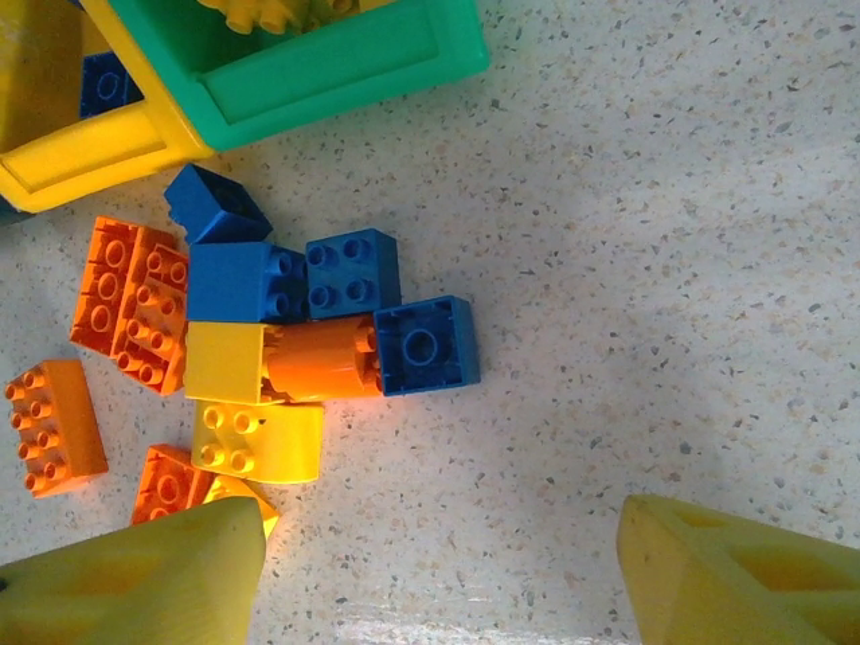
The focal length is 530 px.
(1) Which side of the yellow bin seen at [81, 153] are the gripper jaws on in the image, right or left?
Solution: right
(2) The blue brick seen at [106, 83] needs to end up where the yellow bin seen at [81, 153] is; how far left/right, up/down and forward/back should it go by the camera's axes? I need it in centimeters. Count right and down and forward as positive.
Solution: 0.0, 3.9, -1.7
